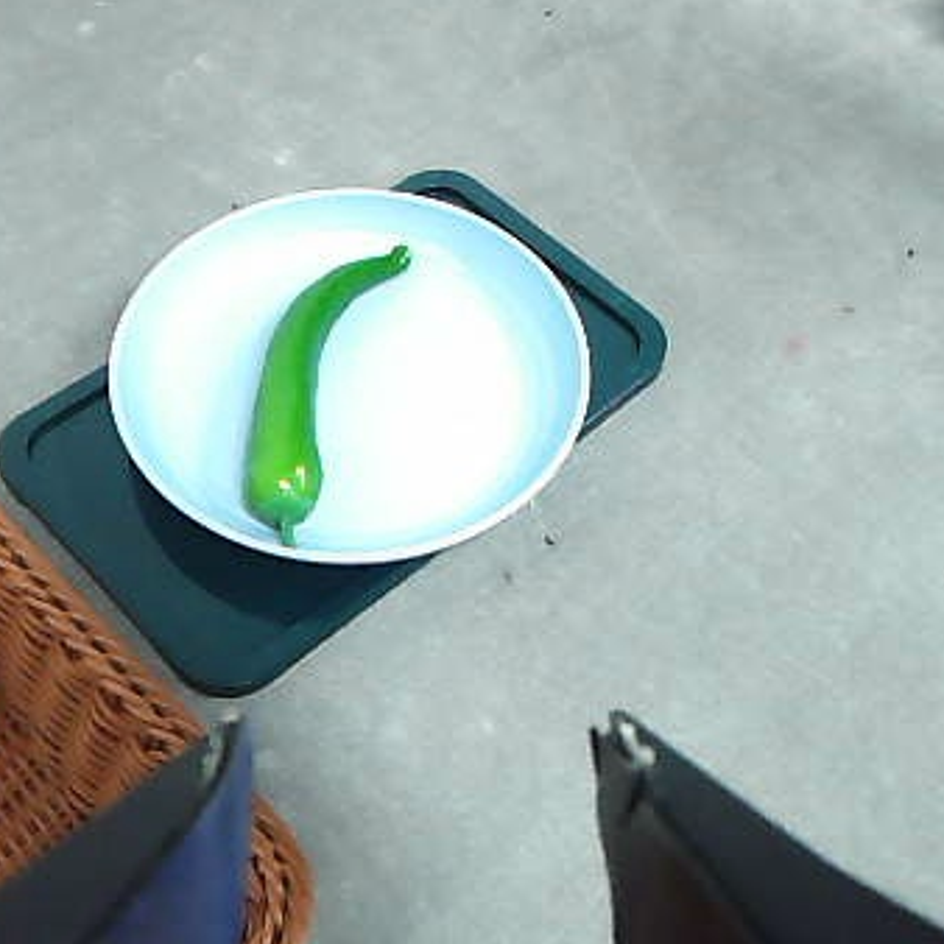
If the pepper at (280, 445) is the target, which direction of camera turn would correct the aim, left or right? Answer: Left.
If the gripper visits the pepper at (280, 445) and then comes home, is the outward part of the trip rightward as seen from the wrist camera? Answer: No.
